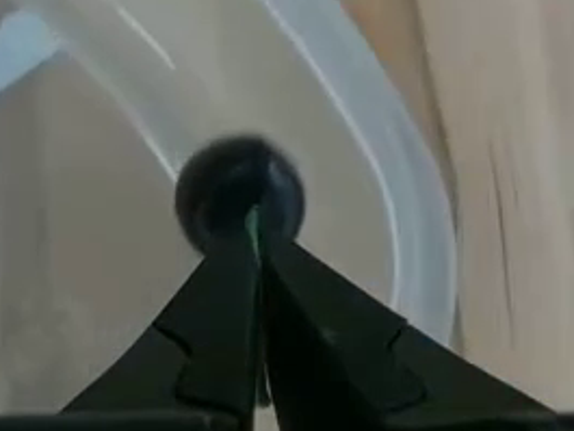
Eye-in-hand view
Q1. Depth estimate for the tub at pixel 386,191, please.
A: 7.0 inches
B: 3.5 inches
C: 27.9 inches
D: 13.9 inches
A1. A

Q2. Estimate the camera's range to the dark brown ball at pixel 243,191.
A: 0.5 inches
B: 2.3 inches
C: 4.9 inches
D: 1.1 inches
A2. C

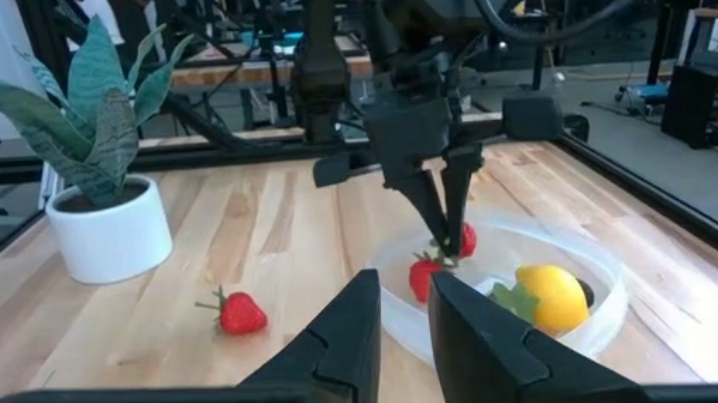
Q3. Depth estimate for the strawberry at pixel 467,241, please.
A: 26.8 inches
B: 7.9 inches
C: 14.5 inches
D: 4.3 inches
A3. C

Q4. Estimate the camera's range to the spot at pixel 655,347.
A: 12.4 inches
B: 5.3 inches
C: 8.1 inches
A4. A

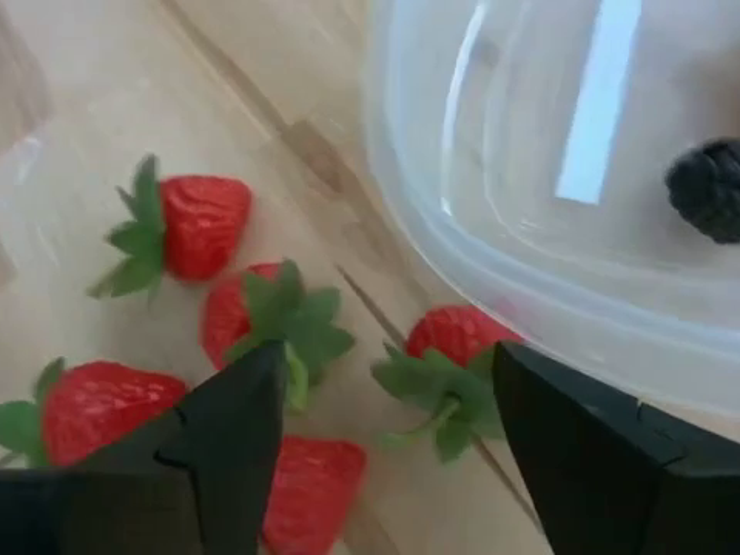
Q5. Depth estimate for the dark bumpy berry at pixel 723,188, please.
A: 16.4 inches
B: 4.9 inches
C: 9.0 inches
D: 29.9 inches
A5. B

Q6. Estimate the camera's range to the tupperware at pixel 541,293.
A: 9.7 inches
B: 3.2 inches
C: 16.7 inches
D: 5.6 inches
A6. D

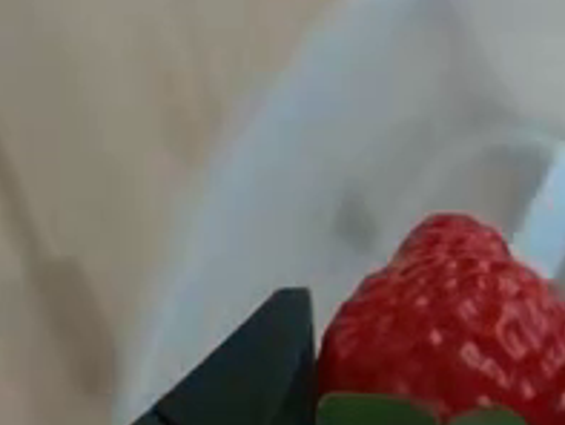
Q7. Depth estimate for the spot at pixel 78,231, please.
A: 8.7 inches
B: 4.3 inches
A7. A

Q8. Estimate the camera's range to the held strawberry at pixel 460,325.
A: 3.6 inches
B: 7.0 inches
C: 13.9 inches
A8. A

